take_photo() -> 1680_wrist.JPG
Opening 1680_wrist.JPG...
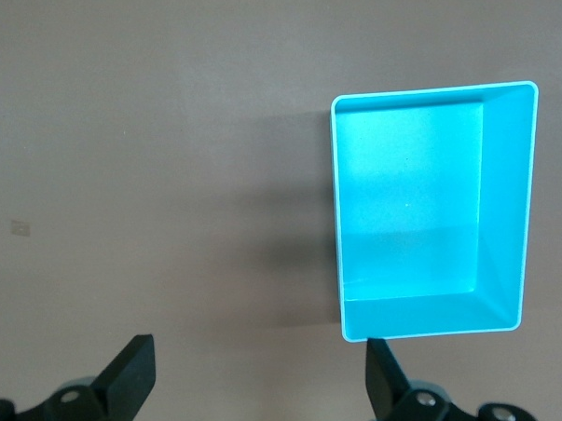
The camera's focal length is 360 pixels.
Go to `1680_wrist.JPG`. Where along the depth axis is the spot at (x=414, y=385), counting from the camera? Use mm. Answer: I'd say 603 millimeters.
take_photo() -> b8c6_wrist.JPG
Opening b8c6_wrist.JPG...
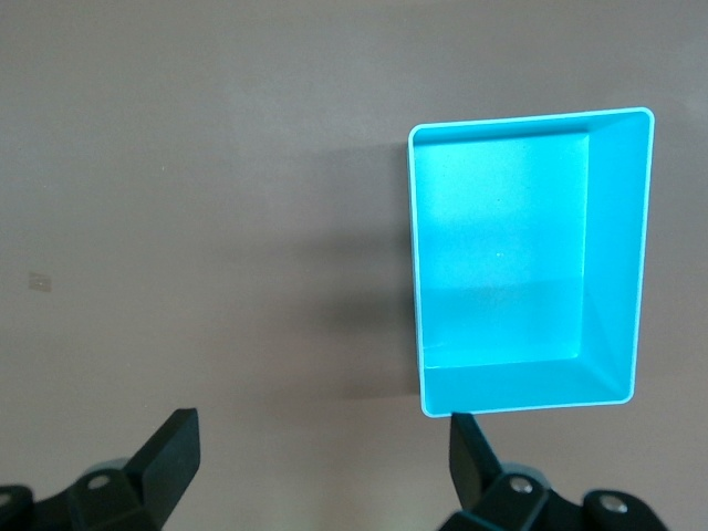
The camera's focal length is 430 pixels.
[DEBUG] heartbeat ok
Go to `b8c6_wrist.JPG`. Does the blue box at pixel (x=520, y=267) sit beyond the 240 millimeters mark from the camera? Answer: Yes.
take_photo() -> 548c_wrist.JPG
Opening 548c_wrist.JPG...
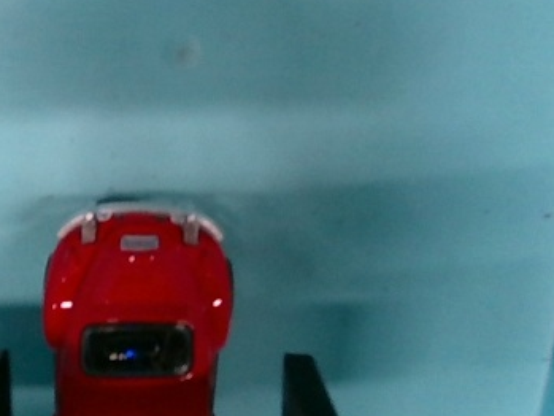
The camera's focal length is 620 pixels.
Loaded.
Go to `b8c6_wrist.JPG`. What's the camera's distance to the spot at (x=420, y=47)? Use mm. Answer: Looks like 494 millimeters.
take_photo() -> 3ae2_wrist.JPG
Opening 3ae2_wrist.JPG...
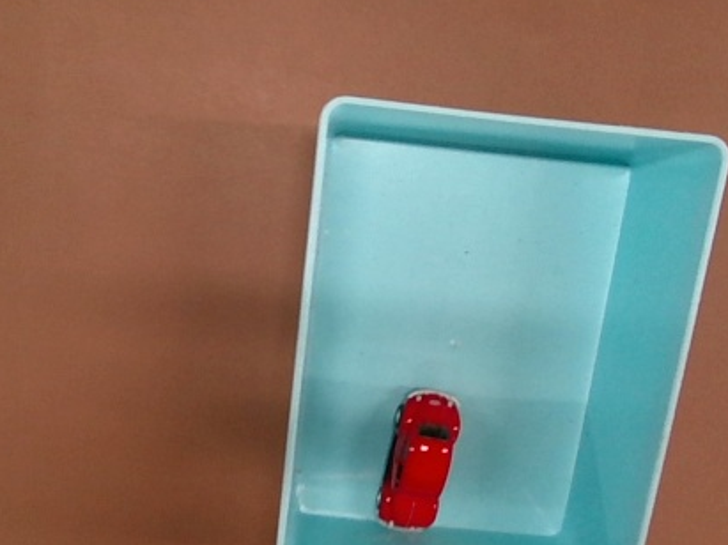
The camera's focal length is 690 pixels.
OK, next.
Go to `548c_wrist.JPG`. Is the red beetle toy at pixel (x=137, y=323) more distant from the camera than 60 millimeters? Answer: Yes.
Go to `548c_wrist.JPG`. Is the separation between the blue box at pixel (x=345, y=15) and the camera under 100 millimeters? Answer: No.
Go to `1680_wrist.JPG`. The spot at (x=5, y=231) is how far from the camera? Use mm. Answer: 564 millimeters.
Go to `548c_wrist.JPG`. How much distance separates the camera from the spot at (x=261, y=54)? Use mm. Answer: Around 147 millimeters.
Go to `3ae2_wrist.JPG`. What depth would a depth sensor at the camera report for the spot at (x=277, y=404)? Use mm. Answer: Close to 520 millimeters.
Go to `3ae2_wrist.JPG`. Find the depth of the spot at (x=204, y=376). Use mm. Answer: Depth: 513 millimeters.
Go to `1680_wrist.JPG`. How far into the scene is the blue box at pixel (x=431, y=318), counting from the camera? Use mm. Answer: Around 509 millimeters.
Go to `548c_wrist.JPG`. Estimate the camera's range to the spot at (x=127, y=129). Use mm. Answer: The spot at (x=127, y=129) sits about 149 millimeters away.
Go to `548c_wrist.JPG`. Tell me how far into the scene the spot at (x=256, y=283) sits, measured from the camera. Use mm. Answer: Estimated at 175 millimeters.
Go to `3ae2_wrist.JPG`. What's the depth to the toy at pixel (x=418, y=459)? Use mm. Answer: The camera is 493 millimeters from the toy at pixel (x=418, y=459).
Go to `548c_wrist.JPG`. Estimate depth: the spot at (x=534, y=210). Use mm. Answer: Close to 180 millimeters.
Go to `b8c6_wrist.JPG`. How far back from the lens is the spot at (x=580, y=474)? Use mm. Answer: The spot at (x=580, y=474) sits about 613 millimeters away.
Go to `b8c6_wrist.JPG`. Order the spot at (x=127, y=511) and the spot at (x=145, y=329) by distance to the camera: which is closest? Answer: The spot at (x=127, y=511), I think.
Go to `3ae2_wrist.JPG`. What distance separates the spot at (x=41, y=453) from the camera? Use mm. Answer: Around 508 millimeters.
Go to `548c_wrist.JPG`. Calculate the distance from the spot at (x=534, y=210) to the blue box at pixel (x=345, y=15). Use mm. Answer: Best guess: 78 millimeters.
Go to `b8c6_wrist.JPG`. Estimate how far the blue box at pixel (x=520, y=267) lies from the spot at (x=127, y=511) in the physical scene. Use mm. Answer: About 527 millimeters.
